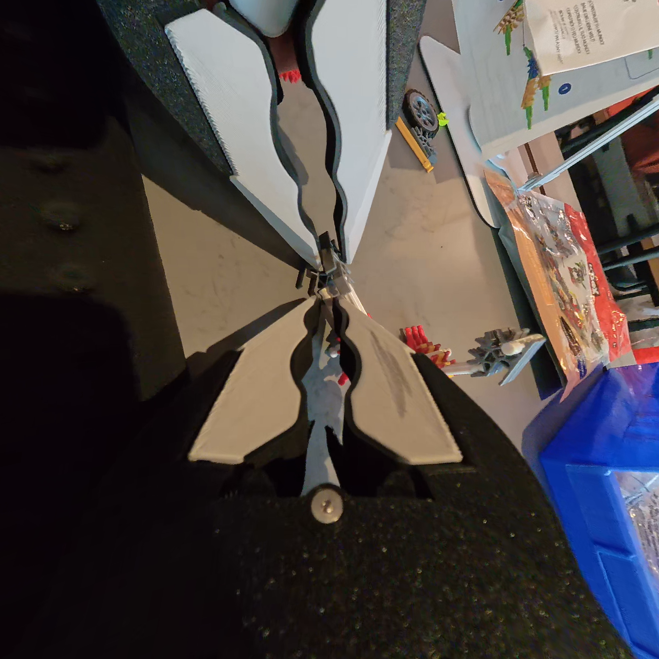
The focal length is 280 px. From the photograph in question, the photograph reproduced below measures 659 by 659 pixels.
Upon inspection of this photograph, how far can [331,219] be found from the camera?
0.18m

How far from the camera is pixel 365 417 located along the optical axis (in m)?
0.07

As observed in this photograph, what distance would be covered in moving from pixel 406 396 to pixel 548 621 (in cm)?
4.7

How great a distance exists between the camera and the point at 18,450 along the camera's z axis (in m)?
0.07

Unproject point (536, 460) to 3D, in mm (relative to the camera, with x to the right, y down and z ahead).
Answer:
(185, 117, 247)

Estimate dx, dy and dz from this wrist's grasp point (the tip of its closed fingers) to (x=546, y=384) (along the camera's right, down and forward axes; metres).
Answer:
(0.226, 0.072, 0.136)

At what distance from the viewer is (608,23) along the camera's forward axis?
145mm

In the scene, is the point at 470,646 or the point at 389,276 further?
the point at 389,276

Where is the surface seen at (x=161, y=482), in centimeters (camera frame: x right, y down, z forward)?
(-3.6, 3.2, 5.8)

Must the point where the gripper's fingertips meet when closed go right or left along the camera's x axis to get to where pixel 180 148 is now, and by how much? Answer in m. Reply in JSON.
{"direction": "left", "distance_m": 0.075}

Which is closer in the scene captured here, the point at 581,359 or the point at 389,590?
the point at 389,590

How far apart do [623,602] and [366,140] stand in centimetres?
35.6

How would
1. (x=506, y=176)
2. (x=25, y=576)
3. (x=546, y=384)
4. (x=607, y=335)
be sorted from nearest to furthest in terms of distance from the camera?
(x=25, y=576), (x=546, y=384), (x=506, y=176), (x=607, y=335)

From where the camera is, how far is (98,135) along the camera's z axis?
102mm

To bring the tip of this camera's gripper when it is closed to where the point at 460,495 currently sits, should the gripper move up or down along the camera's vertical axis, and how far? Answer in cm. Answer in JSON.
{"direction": "down", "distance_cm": 4.9}

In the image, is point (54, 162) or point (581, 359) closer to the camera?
point (54, 162)

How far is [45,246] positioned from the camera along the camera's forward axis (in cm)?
8.7

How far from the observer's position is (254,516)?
0.05 meters

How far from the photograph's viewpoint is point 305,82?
107mm

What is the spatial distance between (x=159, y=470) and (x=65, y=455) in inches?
1.72

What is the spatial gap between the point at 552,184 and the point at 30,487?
0.64m

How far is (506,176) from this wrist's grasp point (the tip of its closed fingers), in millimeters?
335

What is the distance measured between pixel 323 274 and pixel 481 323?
0.17 metres

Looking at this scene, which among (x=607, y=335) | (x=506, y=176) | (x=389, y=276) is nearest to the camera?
(x=389, y=276)

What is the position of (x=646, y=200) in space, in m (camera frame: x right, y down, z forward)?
(1.242, -0.504, 1.085)

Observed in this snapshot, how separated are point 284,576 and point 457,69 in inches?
18.72

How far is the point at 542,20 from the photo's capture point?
146 mm
